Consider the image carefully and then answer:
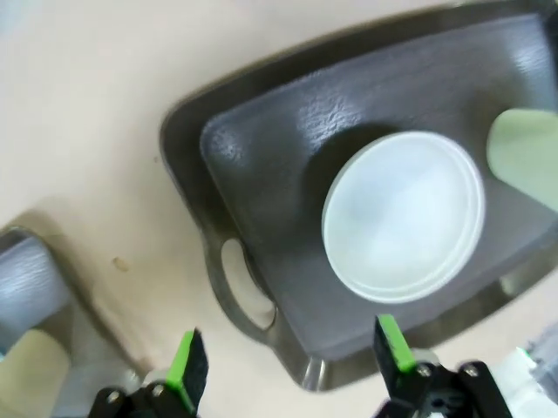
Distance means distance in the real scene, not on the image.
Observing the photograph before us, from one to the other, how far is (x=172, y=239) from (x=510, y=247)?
32.8cm

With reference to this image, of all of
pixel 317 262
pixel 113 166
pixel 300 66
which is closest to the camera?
pixel 300 66

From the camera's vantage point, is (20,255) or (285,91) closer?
(285,91)

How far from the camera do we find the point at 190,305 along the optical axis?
0.264 m

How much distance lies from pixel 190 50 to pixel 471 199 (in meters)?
0.221

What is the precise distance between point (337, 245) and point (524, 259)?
0.251 meters

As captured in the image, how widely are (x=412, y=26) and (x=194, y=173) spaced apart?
0.189 meters

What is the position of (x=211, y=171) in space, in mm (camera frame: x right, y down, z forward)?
(-48, -31, 222)

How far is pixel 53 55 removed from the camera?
0.592ft

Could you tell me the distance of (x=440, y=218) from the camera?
21.0cm

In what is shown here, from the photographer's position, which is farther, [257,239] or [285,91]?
[257,239]

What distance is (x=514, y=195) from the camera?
247 mm

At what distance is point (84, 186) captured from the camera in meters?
0.220

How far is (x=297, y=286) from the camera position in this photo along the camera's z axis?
26.0cm

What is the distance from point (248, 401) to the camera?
0.317m

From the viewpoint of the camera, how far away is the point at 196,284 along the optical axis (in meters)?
0.257

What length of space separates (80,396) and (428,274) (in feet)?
1.388

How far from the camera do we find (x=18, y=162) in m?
0.206

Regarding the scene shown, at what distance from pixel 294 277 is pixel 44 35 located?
29.2 centimetres

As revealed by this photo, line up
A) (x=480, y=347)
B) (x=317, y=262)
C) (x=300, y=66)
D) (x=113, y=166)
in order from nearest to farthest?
(x=300, y=66) < (x=113, y=166) < (x=317, y=262) < (x=480, y=347)

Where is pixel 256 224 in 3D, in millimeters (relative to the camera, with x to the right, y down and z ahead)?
(-16, 7, 239)

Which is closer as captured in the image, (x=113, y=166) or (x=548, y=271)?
(x=113, y=166)

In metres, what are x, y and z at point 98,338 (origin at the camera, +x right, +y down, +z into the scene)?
(-0.182, 0.126, 0.268)
